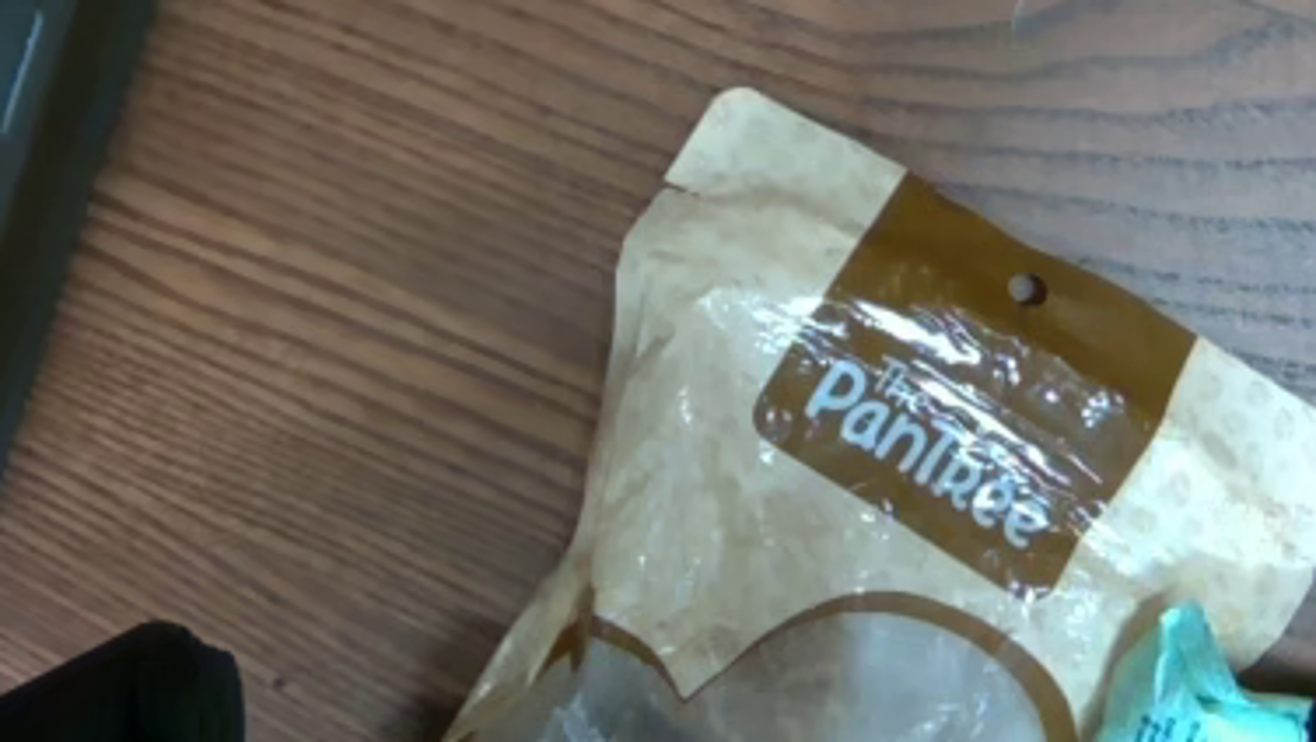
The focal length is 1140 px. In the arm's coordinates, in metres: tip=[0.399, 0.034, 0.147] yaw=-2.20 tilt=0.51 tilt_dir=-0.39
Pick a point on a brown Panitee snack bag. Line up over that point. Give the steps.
Brown Panitee snack bag: at (936, 463)
Where the gripper would land: (843, 489)
Error right in the picture ≈ 0.018 m
Error up in the picture ≈ 0.004 m
Picture right, in the arm's axes = (cos(yaw), sin(yaw)) = (cos(-2.20), sin(-2.20)) = (-0.589, -0.808)
Picture up, in the arm's axes = (-sin(yaw), cos(yaw)) = (0.808, -0.589)
Move = error right * picture right + error up * picture up = 0.018 * (-0.589, -0.808) + 0.004 * (0.808, -0.589) = (-0.007, -0.017) m
Goal = tip + move = (0.399, 0.034) + (-0.007, -0.017) = (0.392, 0.017) m
Length of the move = sqrt((-0.007)^2 + (-0.017)^2) = 0.018 m
Lined up already (within 0.02 m)? 0.018 < 0.02, so yes
